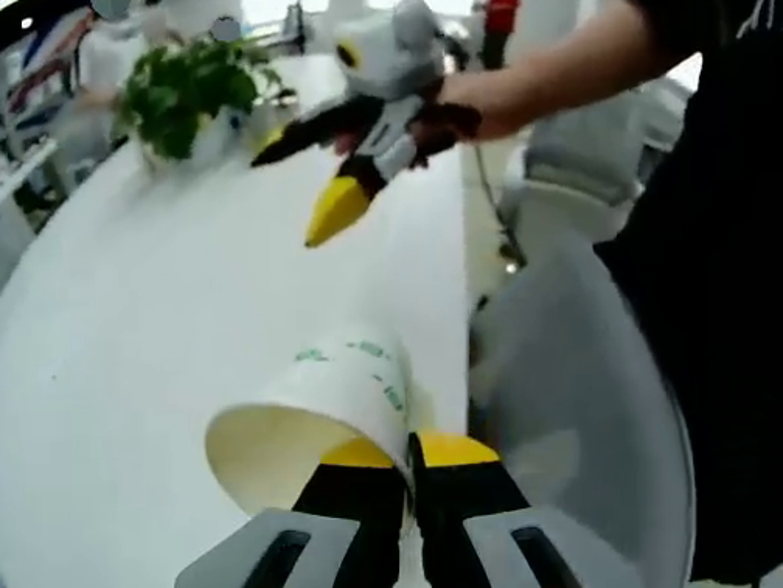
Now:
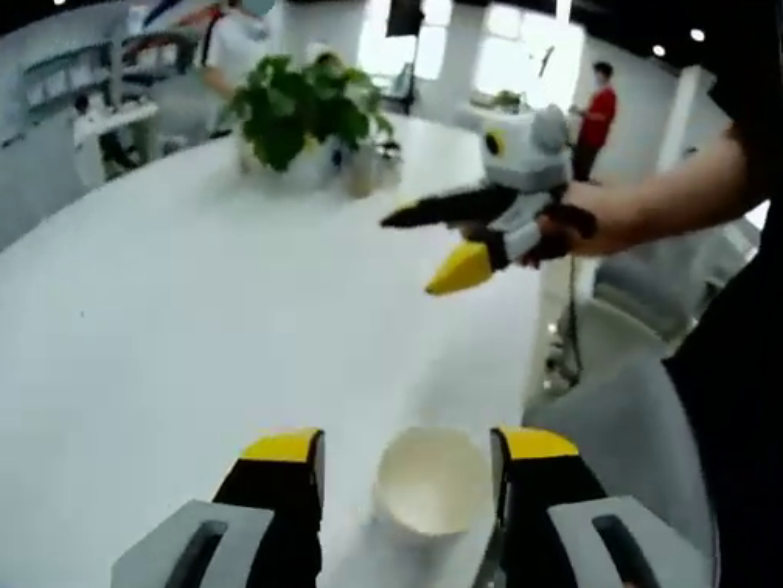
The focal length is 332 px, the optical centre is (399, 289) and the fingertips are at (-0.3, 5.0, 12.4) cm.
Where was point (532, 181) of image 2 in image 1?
[398, 86]
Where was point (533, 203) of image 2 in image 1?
[403, 110]
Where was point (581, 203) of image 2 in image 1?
[459, 96]
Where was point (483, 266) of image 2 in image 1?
[359, 199]
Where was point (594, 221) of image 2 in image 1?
[476, 113]
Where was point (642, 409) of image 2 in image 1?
[580, 299]
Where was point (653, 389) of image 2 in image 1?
[586, 280]
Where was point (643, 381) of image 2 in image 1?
[576, 272]
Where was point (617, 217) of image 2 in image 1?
[502, 101]
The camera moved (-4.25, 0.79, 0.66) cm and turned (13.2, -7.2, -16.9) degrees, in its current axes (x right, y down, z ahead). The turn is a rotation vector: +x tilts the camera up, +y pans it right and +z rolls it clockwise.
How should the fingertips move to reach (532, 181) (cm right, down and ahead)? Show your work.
Match in image 1: (398, 86)
Lens distortion: too large to triangulate
Depth by eye ~ 25.5 cm
Right of the camera ~ 11.3 cm
Down from the camera ~ -9.2 cm
Offset = (right, down, depth) - fingertips = (11.3, -9.2, 25.5) - (-0.3, 5.0, 12.4) = (11.6, -14.2, 13.1) cm
Would closing now pinch that exact spot? no
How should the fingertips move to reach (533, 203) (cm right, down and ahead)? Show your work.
Match in image 1: (403, 110)
Lens distortion: too large to triangulate
Depth by eye ~ 25.5 cm
Right of the camera ~ 11.2 cm
Down from the camera ~ -7.2 cm
Offset = (right, down, depth) - fingertips = (11.2, -7.2, 25.5) - (-0.3, 5.0, 12.4) = (11.5, -12.2, 13.1) cm
Would closing now pinch that exact spot? no
